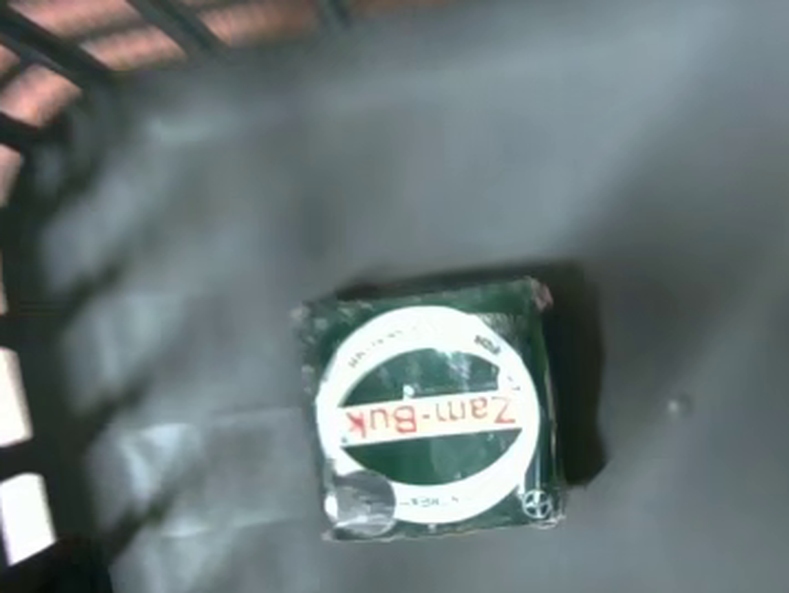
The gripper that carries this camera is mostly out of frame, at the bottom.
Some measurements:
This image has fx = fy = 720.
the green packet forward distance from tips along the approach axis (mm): 85
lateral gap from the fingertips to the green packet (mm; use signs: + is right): -5
